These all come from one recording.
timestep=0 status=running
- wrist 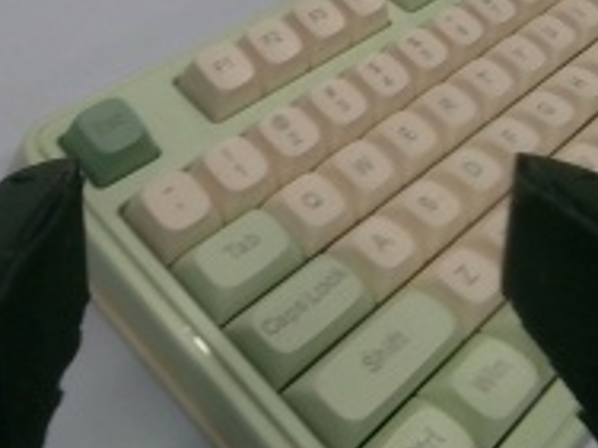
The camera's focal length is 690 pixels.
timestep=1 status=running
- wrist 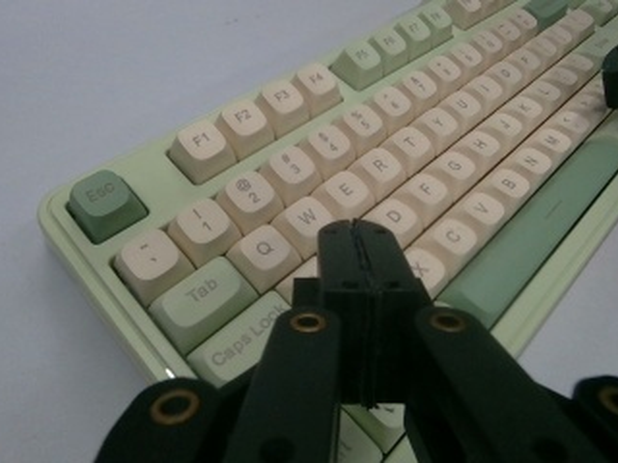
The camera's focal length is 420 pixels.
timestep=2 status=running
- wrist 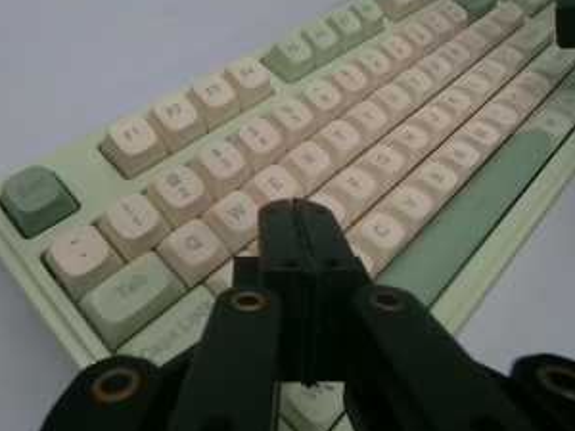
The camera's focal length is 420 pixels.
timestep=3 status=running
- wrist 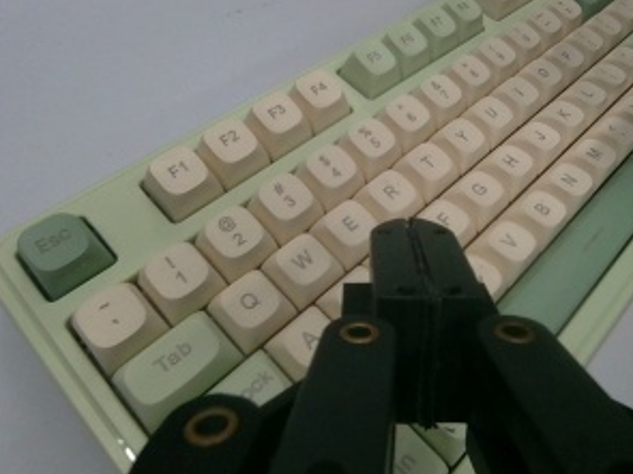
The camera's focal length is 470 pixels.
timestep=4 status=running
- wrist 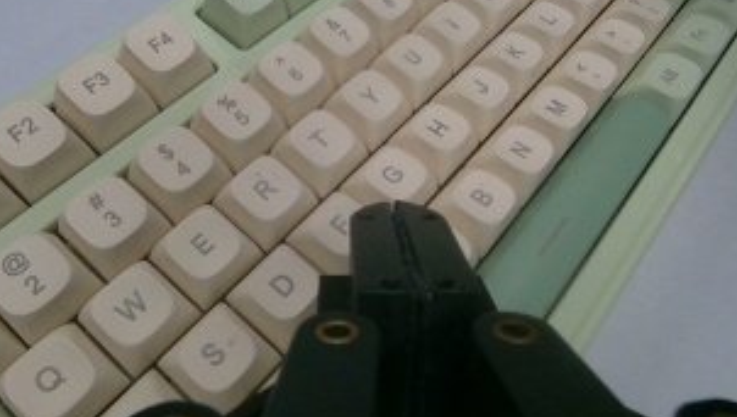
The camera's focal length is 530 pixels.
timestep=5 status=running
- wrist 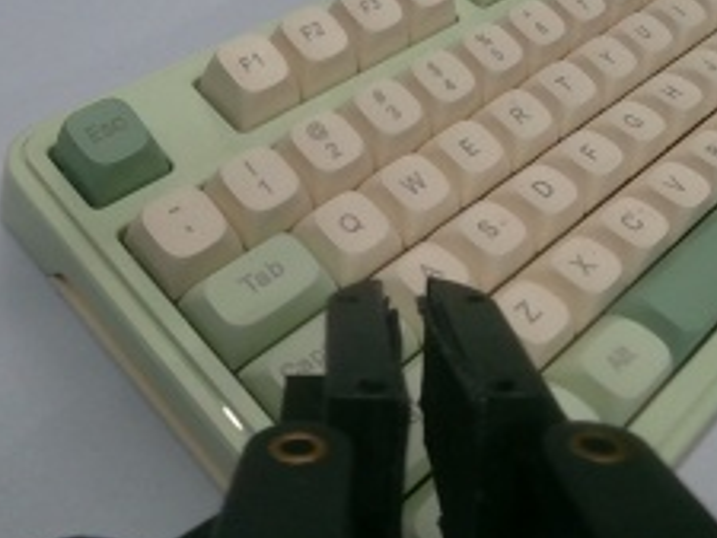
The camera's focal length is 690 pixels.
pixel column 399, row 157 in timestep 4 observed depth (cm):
12.8
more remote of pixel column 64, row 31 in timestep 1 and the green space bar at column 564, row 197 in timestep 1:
pixel column 64, row 31 in timestep 1
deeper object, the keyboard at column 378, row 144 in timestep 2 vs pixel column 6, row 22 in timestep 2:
pixel column 6, row 22 in timestep 2
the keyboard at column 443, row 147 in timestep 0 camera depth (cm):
19.6
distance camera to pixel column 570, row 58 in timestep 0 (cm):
23.2
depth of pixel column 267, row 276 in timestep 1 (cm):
12.8
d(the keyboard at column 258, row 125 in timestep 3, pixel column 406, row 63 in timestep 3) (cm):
6.8
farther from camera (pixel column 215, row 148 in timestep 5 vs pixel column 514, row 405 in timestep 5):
pixel column 215, row 148 in timestep 5
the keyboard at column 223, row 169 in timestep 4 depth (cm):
12.0
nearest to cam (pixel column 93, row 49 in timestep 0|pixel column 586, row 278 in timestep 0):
pixel column 586, row 278 in timestep 0
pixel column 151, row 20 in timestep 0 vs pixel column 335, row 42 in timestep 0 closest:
pixel column 335, row 42 in timestep 0
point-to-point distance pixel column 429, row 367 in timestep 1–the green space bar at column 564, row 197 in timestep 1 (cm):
13.1
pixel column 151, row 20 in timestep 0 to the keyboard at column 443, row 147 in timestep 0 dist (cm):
12.4
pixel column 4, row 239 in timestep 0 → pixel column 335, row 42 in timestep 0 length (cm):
15.2
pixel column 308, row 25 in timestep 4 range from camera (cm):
14.0
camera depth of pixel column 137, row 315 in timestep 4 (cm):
10.1
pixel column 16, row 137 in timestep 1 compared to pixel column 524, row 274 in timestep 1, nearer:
pixel column 524, row 274 in timestep 1
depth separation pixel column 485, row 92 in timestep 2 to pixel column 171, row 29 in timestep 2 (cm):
3.8
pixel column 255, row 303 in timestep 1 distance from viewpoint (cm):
12.4
